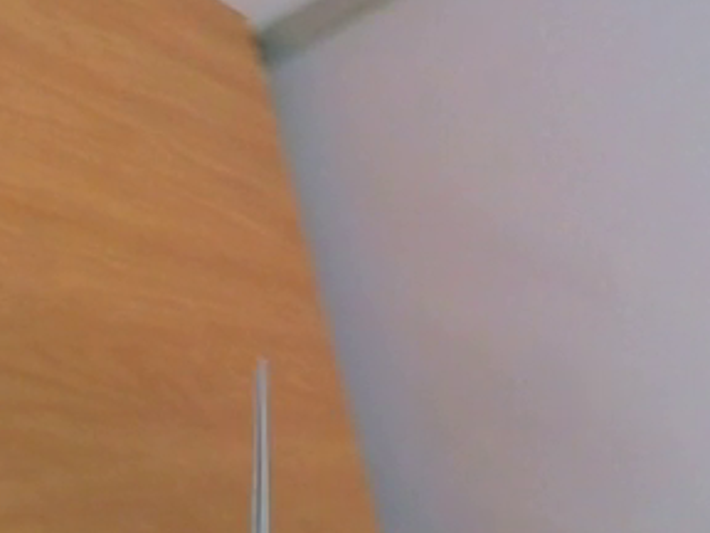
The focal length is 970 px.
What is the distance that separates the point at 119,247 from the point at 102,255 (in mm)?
20

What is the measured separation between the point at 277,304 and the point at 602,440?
276 mm

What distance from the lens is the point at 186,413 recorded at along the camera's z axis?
2.037ft

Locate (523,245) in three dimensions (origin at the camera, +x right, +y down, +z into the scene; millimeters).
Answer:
(137, -16, 820)

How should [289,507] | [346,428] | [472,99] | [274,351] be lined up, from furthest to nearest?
[472,99]
[346,428]
[274,351]
[289,507]

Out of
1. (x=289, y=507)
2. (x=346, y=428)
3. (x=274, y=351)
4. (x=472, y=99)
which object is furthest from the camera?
(x=472, y=99)

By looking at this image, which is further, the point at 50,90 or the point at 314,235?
the point at 314,235

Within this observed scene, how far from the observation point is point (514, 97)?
84.8cm

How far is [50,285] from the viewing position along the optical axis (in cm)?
55.5

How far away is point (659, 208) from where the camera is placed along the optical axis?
0.776 meters

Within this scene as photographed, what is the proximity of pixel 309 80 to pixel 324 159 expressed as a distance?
8.3 centimetres

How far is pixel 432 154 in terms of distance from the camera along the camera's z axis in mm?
874

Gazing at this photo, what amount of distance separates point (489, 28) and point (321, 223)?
0.223 meters

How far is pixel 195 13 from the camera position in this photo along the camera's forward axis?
0.846m

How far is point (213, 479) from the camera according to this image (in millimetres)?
618

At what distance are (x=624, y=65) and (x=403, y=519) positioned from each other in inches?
16.21

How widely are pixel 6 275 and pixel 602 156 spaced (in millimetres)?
487

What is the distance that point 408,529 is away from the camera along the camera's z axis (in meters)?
0.821

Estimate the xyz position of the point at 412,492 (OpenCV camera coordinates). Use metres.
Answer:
(0.049, 0.194, 0.825)

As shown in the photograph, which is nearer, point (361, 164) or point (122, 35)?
point (122, 35)

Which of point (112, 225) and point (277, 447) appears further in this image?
point (277, 447)

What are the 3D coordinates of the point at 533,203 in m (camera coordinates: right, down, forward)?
(0.145, -0.050, 0.823)

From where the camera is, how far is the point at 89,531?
0.504m
